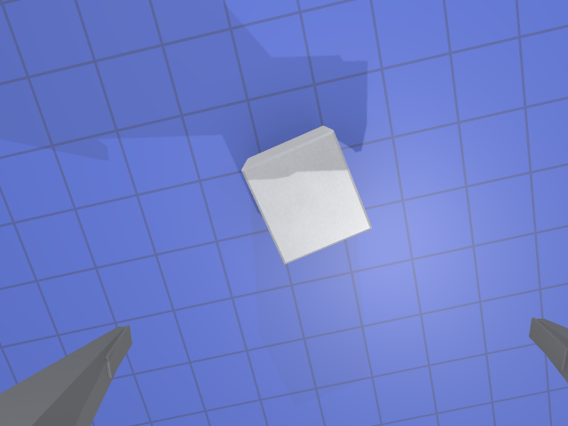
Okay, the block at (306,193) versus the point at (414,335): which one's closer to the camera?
the block at (306,193)
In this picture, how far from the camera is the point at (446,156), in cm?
approximately 21.0 centimetres
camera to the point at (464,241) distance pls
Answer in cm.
approximately 22.1 centimetres
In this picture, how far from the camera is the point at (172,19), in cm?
approximately 19.3 centimetres
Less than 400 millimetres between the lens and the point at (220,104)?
yes
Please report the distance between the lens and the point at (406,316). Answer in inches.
approximately 9.1 inches
